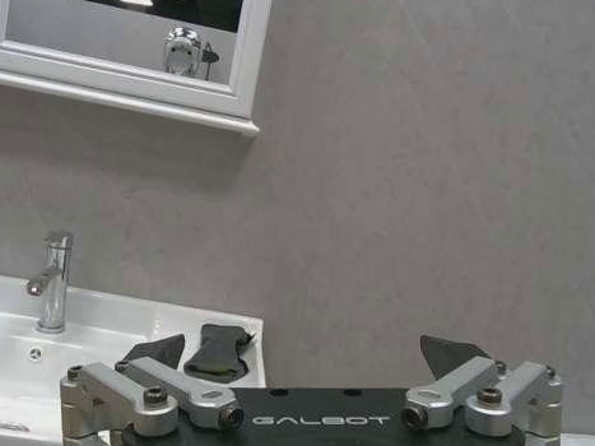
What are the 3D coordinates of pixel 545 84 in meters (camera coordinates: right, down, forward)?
(0.501, -0.280, 1.019)

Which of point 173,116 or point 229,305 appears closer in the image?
point 173,116

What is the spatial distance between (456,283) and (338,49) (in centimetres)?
54.0

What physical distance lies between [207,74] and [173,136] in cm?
14.6

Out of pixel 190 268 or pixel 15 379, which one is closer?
pixel 15 379

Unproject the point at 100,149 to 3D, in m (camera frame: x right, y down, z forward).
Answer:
(-0.382, -0.142, 0.944)

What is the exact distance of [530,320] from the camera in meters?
1.09

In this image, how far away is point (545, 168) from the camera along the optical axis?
1.04 meters

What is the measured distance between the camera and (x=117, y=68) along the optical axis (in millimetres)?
835

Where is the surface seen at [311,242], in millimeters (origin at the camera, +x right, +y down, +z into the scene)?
(27, 40, 1015)

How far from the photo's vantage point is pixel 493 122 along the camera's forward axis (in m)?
1.02

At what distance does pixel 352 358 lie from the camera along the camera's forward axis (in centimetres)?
105.7

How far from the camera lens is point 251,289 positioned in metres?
1.01

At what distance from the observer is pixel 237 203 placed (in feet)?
3.24

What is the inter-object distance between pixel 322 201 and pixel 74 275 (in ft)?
1.70

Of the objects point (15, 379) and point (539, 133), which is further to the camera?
point (539, 133)

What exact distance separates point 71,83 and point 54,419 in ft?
1.85

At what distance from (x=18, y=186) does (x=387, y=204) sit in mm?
729

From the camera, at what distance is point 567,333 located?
1102 mm

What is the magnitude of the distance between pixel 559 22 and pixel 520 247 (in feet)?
1.51

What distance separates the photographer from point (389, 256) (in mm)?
1037
